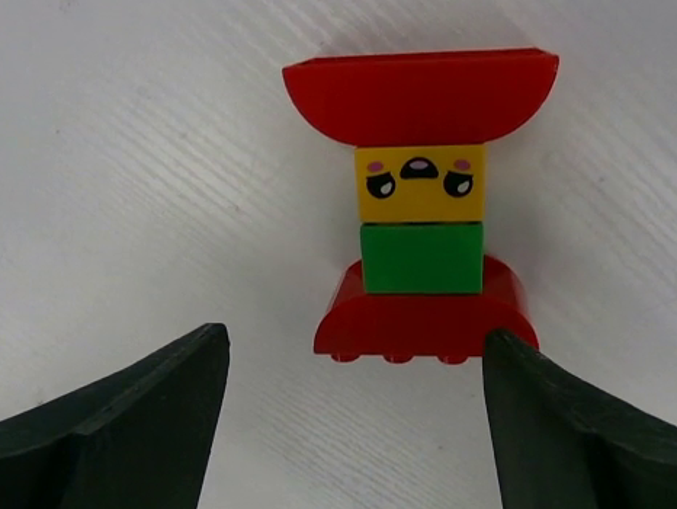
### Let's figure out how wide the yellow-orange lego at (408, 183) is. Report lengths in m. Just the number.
0.02

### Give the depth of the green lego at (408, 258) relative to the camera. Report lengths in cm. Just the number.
15

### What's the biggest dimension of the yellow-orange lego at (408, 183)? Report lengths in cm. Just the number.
3

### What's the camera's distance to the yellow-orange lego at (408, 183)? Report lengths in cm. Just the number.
14

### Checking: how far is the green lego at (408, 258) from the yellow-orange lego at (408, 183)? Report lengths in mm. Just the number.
20

